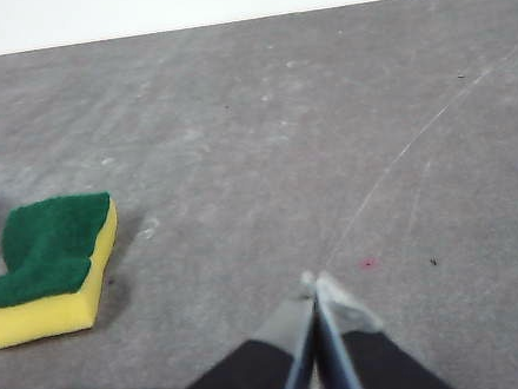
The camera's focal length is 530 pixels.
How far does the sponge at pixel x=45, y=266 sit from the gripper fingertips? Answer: Approximately 0.218m.
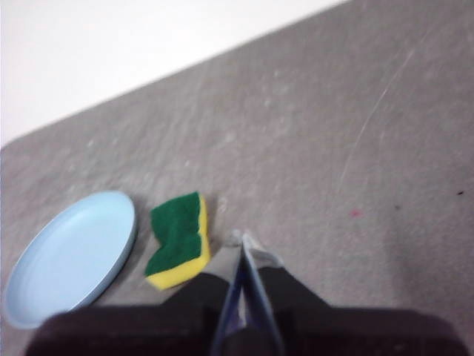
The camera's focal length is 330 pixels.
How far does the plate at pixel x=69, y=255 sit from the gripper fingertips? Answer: Approximately 0.418m.
